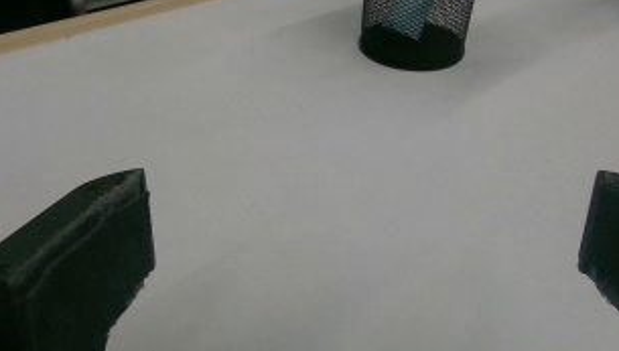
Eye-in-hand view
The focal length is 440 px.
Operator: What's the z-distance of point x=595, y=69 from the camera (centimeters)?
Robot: Roughly 32.3 centimeters.
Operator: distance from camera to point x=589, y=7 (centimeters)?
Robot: Roughly 42.3 centimeters.
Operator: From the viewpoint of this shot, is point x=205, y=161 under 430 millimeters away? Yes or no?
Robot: Yes.
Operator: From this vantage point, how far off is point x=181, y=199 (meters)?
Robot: Roughly 0.217 meters.
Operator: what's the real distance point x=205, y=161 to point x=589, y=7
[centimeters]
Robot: Roughly 41.8 centimeters.
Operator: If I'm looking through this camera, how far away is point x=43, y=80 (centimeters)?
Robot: Roughly 30.3 centimeters.
